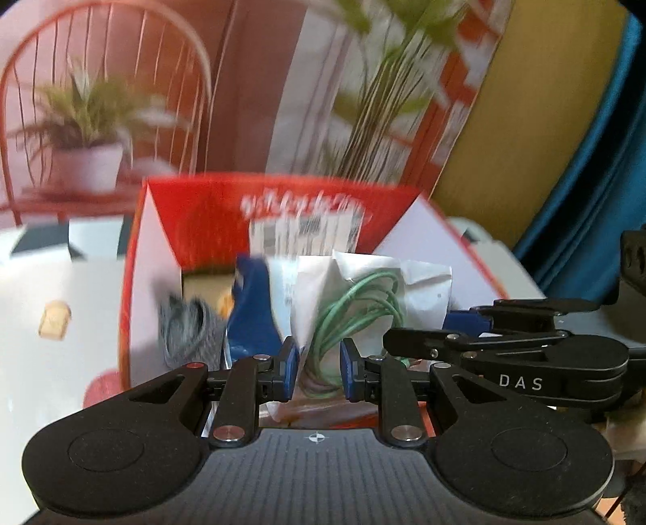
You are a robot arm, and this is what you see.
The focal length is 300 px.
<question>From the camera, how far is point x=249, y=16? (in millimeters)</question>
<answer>294 mm</answer>
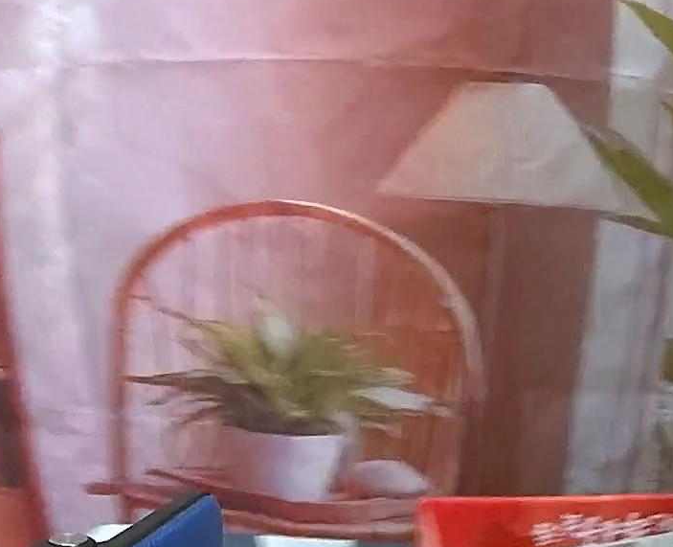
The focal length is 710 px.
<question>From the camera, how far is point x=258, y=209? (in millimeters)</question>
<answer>698 mm</answer>
